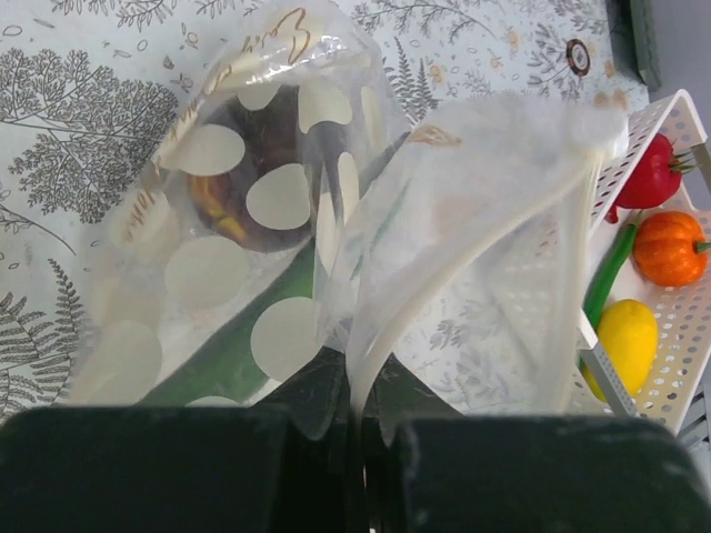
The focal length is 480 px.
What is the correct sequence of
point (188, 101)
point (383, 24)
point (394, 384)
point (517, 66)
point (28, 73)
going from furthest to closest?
point (517, 66) > point (383, 24) > point (188, 101) > point (28, 73) > point (394, 384)

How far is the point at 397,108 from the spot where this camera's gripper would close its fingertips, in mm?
252

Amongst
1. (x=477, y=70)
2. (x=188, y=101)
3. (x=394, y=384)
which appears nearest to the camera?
(x=394, y=384)

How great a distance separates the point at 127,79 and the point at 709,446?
2.547 ft

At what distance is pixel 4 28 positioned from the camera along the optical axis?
23.7 centimetres

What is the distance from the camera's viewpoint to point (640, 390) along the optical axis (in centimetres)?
45.1

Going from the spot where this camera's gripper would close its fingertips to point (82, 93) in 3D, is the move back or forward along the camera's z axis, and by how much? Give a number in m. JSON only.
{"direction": "forward", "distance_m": 0.104}

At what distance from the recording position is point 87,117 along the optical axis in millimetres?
254

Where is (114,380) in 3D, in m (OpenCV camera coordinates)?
(-0.124, 0.059, 0.248)

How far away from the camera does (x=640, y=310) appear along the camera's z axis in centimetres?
45.9

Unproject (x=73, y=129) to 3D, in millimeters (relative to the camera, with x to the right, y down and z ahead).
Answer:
(-146, -71, 250)

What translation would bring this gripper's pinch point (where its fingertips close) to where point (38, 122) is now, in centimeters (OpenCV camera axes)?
(-16.0, -9.3, 9.3)

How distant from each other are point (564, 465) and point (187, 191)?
0.259m

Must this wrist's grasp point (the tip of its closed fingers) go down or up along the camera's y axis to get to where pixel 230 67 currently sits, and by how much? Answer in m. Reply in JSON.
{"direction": "up", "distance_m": 0.135}

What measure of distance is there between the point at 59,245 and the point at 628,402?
1.317 ft

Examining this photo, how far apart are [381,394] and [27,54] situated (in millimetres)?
263

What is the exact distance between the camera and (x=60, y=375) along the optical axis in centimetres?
23.9

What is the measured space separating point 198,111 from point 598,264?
1.383 ft

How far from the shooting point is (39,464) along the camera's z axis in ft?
0.104

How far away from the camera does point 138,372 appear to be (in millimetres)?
249

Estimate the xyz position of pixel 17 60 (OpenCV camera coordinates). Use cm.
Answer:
(-16.8, -10.2, 23.9)

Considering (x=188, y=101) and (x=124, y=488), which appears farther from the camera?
(x=188, y=101)

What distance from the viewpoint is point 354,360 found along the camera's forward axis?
108 millimetres

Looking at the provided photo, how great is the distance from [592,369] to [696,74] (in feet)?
1.507

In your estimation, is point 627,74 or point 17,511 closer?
point 17,511

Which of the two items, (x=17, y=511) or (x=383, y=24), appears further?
(x=383, y=24)

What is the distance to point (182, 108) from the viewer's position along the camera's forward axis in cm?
28.1
